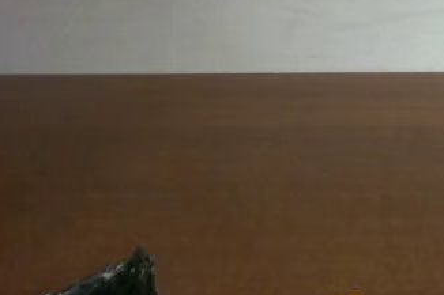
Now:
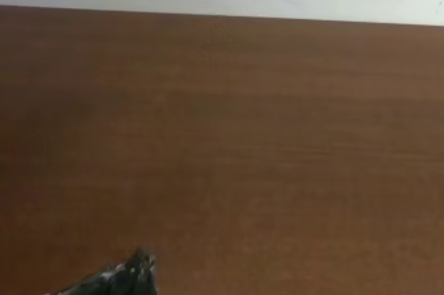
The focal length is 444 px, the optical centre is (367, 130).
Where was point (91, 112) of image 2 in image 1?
[124, 144]
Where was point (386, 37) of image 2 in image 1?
[403, 82]
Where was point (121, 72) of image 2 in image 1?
[155, 115]
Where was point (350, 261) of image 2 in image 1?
[380, 254]
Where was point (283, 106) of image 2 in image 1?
[307, 134]
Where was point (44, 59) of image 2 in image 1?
[85, 109]
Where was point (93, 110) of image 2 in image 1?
[125, 143]
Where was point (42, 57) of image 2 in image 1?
[84, 108]
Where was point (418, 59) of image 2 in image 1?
[436, 96]
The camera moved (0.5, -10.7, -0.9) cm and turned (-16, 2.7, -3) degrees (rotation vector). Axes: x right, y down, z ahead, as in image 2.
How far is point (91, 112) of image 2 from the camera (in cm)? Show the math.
Same point in image 1: (124, 144)
Lens distortion: small
With the camera's turn undone = (124, 144) rotated by (16, -2.7, 3) degrees = (90, 2)
Parallax in y = 2 - 112 = -110 px
Pixels from centre = 2 - 130 = -128 px
Depth = (focal length · move down - pixels from centre · move ahead) / parallax = (444 · (-10.7) - (-128) · (-0.9)) / (-110) = (-4750.8 - 115.2) / (-110) = -4866 / (-110) = 44.2 cm
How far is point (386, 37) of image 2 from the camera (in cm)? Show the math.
Same point in image 1: (403, 82)
Lens distortion: small
With the camera's turn undone = (403, 82) rotated by (16, -2.7, 3) degrees = (390, -49)
Parallax in y = -49 - 37 = -86 px
Pixels from centre = -49 - 130 = -179 px
Depth = (focal length · move down - pixels from centre · move ahead) / parallax = (444 · (-10.7) - (-179) · (-0.9)) / (-86) = (-4750.8 - 161.1) / (-86) = -4911.9 / (-86) = 57.1 cm
